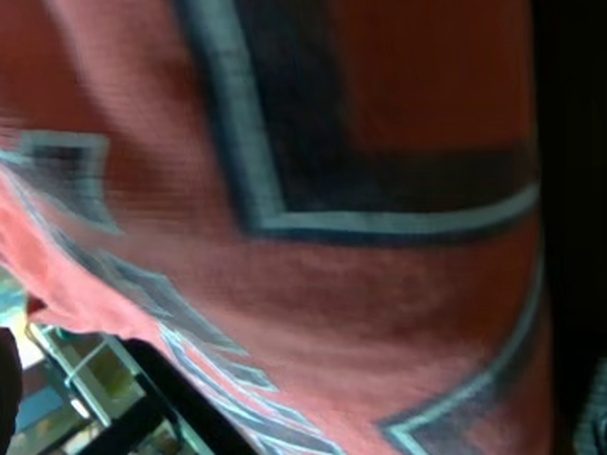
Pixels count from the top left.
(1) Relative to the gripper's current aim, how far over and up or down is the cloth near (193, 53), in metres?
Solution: left: 0.010 m, up: 0.058 m
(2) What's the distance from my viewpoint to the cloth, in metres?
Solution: 0.058 m
